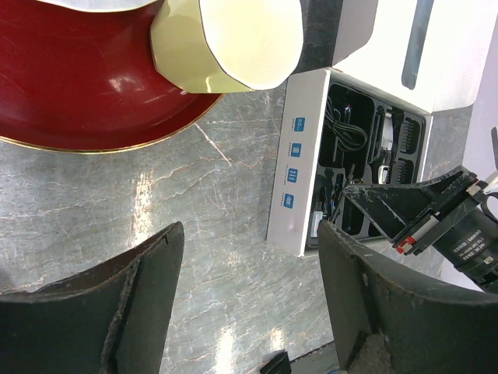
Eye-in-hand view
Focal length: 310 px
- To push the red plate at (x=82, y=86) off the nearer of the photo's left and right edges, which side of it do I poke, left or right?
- Right
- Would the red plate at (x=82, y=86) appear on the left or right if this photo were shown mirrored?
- Right
